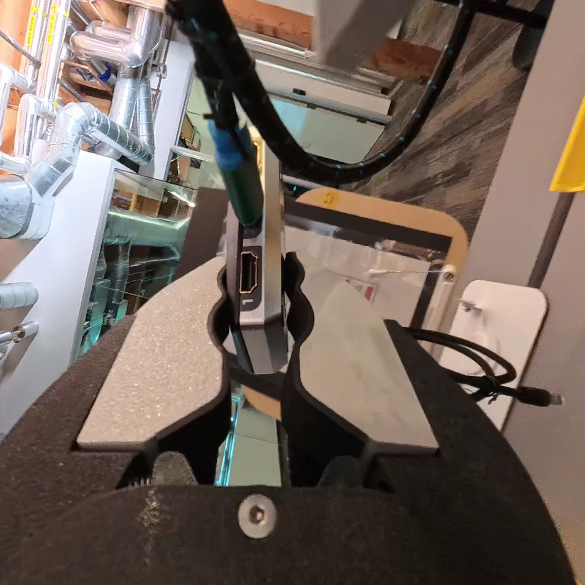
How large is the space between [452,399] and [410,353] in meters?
0.014

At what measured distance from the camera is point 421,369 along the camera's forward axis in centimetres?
8.3

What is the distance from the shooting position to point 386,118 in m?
3.938

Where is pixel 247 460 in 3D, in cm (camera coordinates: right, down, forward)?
(-64.3, 231.4, 466.1)

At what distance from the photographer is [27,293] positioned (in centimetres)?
248.7

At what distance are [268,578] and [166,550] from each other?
0.047ft

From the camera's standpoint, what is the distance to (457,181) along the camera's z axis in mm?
2165

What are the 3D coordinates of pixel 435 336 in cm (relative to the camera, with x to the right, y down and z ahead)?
(14.3, 4.4, 35.7)

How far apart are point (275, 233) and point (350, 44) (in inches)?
2.68

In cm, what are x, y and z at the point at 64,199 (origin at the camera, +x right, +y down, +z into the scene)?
(-185.4, -75.7, 252.0)

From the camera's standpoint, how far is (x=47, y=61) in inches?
85.25

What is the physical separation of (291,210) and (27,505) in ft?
1.483

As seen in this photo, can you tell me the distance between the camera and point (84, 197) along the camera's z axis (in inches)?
99.83

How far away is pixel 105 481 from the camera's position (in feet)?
0.180

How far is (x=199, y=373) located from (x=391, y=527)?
0.046 m

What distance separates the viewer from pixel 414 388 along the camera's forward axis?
0.078 m

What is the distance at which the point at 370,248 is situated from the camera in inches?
18.03

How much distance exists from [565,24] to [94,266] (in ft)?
9.764
